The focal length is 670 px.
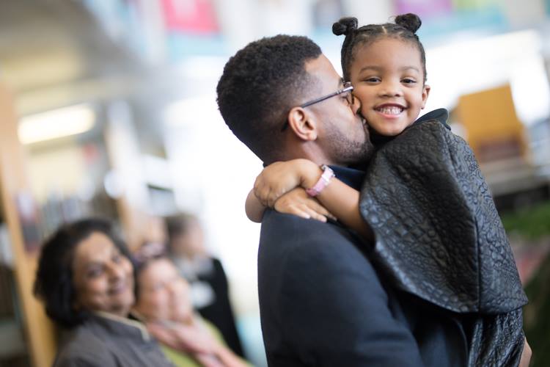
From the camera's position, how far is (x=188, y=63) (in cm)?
816

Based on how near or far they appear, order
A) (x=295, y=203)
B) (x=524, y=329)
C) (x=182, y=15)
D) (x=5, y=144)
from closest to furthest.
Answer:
(x=295, y=203) → (x=524, y=329) → (x=5, y=144) → (x=182, y=15)

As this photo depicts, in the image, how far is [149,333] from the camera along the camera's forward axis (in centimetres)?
295

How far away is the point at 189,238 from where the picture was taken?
15.5ft

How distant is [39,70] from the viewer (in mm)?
6906

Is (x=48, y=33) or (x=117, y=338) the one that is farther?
(x=48, y=33)

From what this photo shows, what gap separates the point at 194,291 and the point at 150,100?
18.5 ft

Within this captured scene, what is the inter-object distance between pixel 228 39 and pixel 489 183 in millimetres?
4189

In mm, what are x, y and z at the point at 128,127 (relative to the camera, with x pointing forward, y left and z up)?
(9680, 2114, 811)

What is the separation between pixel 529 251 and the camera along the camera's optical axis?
9.91 feet

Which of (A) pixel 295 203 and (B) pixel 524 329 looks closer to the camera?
(A) pixel 295 203

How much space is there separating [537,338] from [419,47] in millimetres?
1130

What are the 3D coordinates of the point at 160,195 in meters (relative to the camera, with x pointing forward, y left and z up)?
(11.59, 1.97, -0.21)

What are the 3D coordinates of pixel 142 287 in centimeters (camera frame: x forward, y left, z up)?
(309, 61, -48)

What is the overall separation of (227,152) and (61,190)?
541cm

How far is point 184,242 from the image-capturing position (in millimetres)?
4727

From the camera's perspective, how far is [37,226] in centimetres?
384

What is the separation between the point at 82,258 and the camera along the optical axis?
2600mm

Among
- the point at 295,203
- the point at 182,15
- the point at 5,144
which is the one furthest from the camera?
the point at 182,15

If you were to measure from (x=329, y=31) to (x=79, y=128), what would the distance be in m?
3.59

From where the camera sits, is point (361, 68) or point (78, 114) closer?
point (361, 68)

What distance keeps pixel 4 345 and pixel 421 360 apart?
10.8ft

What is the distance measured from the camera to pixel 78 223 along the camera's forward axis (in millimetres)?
2705
